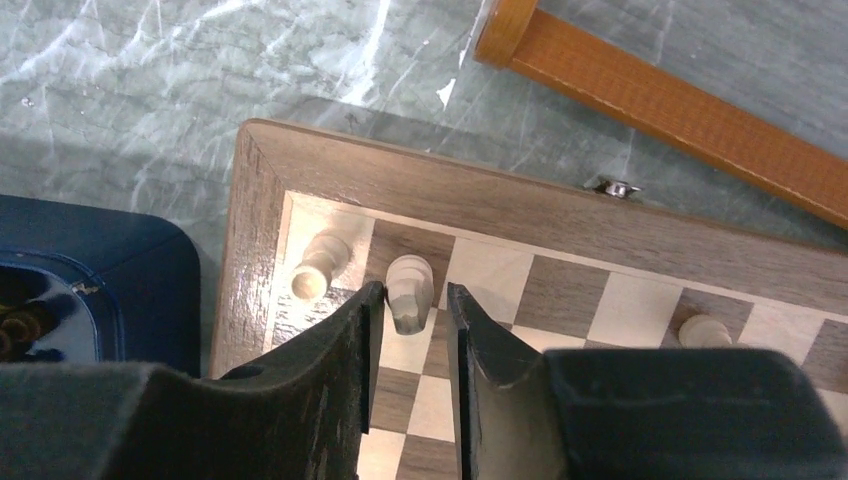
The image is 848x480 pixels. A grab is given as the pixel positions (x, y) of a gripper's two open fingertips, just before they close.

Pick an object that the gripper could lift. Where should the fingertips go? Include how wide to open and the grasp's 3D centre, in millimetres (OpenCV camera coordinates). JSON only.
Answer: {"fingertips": [[283, 231], [364, 286]], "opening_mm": 35, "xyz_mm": [-38, 8, 156]}

